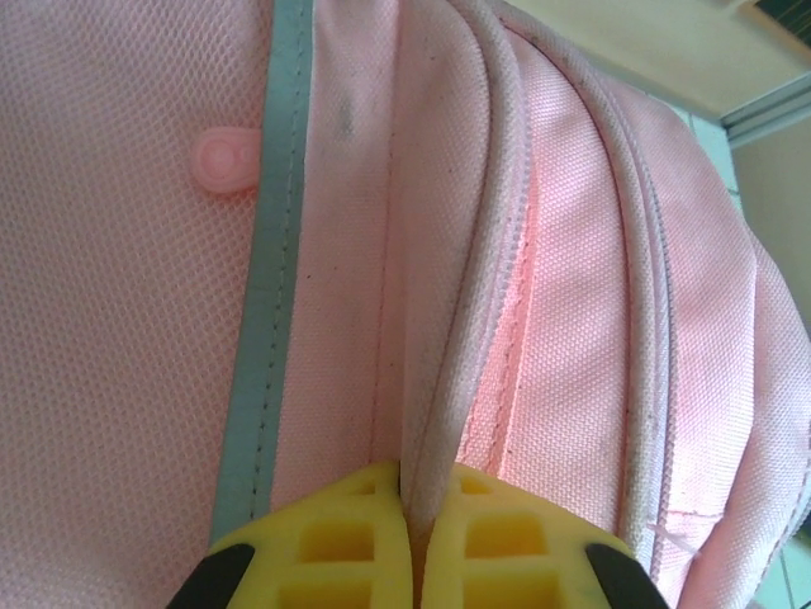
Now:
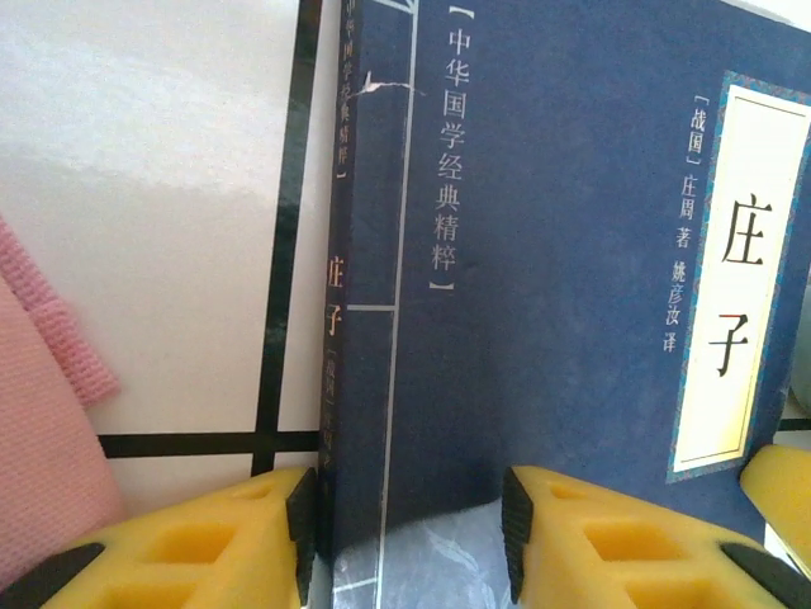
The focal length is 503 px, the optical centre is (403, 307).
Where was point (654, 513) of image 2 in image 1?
on the gripper
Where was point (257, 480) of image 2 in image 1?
on the gripper
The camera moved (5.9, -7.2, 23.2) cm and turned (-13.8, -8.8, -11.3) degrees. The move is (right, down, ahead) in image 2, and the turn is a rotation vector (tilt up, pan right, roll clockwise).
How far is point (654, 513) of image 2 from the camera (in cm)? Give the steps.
Match in image 1: it moves with the camera, so can't triangulate
Depth by eye ≈ 7.2 cm
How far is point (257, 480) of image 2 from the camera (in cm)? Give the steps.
Match in image 1: it moves with the camera, so can't triangulate
Depth by eye ≈ 8.2 cm
